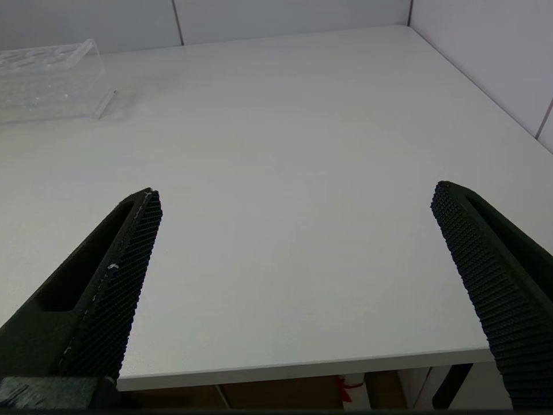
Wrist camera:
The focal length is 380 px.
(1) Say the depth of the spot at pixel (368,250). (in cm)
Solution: 29.3
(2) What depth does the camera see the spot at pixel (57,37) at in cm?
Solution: 66.7
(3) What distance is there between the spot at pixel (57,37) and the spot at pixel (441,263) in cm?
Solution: 73.6
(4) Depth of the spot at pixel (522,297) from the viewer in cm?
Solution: 7.5
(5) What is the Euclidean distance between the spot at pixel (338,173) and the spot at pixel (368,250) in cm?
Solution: 10.3
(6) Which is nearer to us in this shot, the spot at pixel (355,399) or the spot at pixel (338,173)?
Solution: spot at pixel (338,173)
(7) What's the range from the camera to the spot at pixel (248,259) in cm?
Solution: 29.5
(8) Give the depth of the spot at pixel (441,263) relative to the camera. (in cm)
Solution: 27.9
